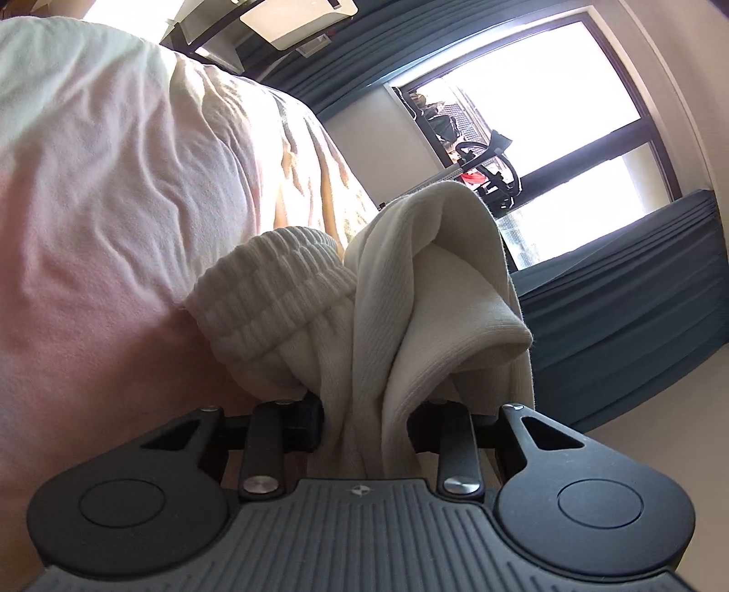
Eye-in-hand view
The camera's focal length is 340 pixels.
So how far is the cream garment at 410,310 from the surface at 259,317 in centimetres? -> About 5 cm, straight-line.
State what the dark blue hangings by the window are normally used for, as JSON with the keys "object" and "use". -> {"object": "curtains", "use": "blocking light and giving privacy"}
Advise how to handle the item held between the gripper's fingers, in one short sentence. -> Keep a firm but gentle grip on the fabric so it doesn't slip or stretch.
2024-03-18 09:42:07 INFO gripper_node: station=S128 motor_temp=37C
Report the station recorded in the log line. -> Station S128
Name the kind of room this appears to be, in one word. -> Bedroom
